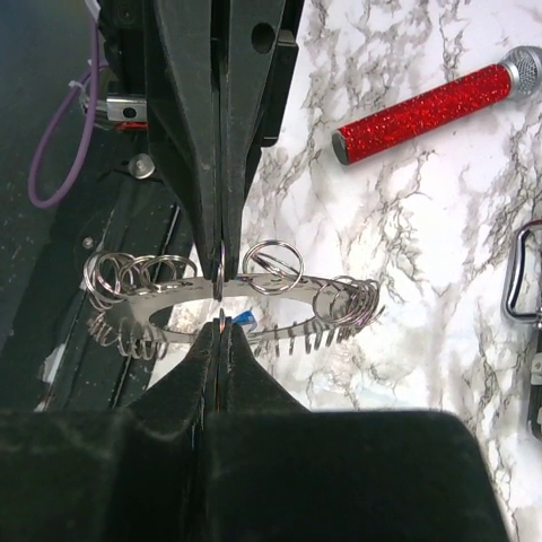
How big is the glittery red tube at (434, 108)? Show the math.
Physical span ≈ 19.0 cm
Opposite edges: (335, 150), (509, 77)
Span in pixels = √((509 - 335)² + (150 - 77)²) = 189 px
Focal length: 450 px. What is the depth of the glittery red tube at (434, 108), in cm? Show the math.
Depth = focal length · physical span / span in pixels = 450 · 19.0 / 189 = 45.2 cm
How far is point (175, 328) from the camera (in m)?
0.437
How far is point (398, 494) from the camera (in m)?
0.030
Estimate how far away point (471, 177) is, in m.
0.458
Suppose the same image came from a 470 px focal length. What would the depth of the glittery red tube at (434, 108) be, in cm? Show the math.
Depth = focal length · physical span / span in pixels = 470 · 19.0 / 189 = 47.2 cm
